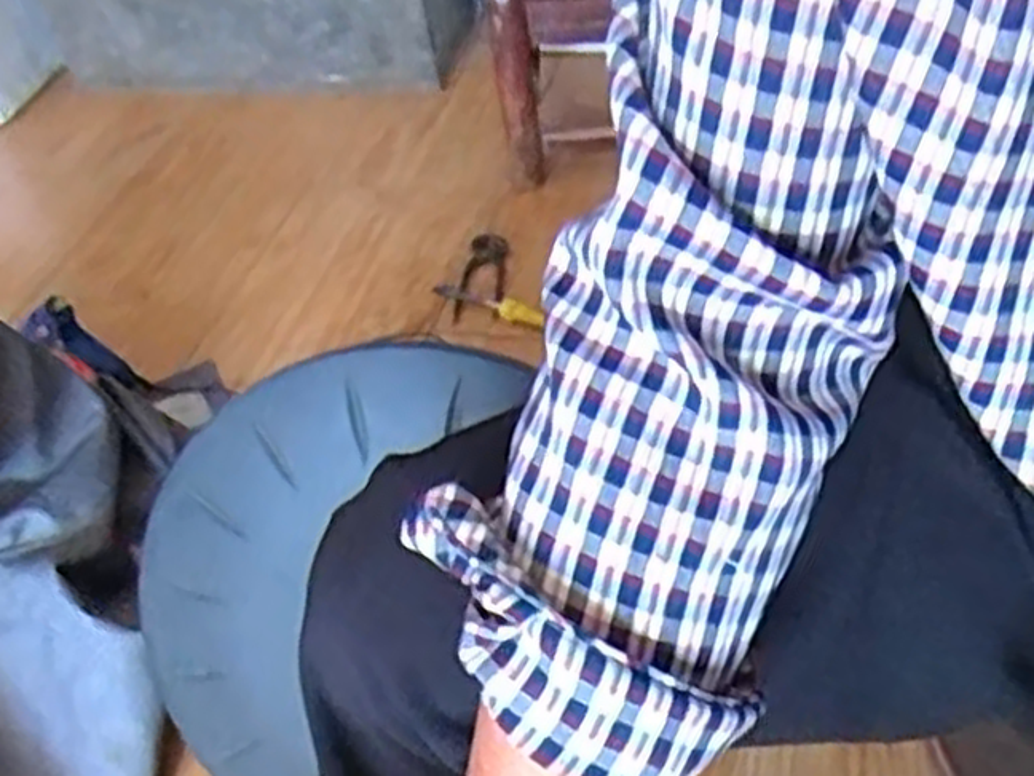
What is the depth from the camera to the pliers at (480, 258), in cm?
136.2
